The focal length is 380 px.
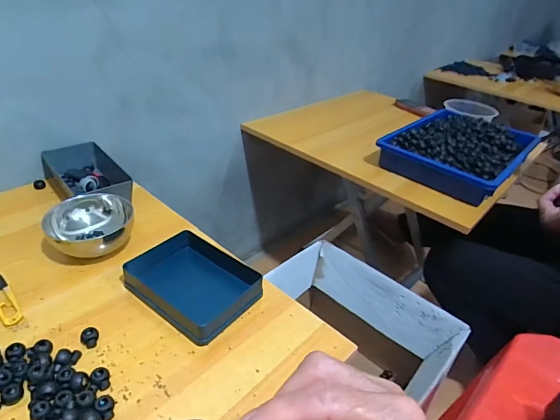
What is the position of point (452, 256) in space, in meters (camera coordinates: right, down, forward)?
(0.361, 0.097, 0.788)

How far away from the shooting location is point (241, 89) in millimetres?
918

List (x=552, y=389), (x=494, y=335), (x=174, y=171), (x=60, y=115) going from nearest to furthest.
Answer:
1. (x=552, y=389)
2. (x=60, y=115)
3. (x=494, y=335)
4. (x=174, y=171)

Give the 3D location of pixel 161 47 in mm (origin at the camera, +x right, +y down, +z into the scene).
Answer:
(-224, -307, 714)

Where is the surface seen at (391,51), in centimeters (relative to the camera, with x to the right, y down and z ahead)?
(40.7, -57.5, 137.0)

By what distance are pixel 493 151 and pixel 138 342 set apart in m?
0.77

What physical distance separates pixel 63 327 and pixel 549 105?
1.85 m

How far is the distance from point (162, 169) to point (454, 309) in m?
0.70

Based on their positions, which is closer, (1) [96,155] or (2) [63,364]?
(2) [63,364]

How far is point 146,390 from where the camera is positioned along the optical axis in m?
0.37

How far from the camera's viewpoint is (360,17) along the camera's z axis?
1.15 meters

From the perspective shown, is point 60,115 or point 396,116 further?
point 396,116

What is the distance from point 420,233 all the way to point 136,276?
935 mm

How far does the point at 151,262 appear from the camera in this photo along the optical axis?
0.48 meters

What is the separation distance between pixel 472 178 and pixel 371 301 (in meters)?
0.36

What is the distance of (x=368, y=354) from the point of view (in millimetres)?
970

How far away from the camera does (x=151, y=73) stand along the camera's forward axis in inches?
28.57

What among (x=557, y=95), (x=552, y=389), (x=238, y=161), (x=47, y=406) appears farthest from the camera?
(x=557, y=95)

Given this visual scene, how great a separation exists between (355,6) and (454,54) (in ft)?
3.02

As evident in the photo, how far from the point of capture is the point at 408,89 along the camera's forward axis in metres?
1.57

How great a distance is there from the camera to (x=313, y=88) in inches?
44.01

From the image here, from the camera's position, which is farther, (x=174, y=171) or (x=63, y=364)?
(x=174, y=171)

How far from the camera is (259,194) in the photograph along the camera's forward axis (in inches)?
46.07
